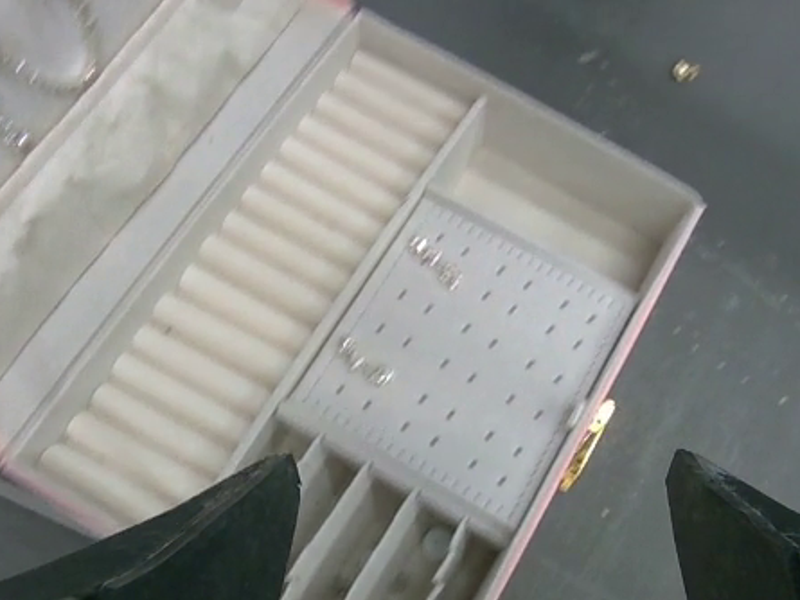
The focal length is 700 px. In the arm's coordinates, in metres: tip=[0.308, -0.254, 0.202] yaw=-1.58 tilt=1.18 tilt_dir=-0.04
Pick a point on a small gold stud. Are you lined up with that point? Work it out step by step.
Small gold stud: pixel (684, 70)
Going straight down, the gripper lands at: (459, 526)
Gap right in the picture ≈ 0.130 m
Gap up in the picture ≈ 0.269 m
Picture right, in the arm's axes = (cos(yaw), sin(yaw)) = (cos(-1.58), sin(-1.58)) = (-0.009, -1.000)
Picture up, in the arm's axes = (-sin(yaw), cos(yaw)) = (1.000, -0.009)
Move = gap right × picture right + gap up × picture up = 0.130 × (-0.009, -1.000) + 0.269 × (1.000, -0.009) = (0.268, -0.132) m
New position = tip + move = (0.308, -0.254) + (0.268, -0.132) = (0.576, -0.386) m
Distance to move = √(0.268² + (-0.132)²) = 0.299 m
Lined up (within 0.02 m)? 0.299 ≥ 0.02, so no
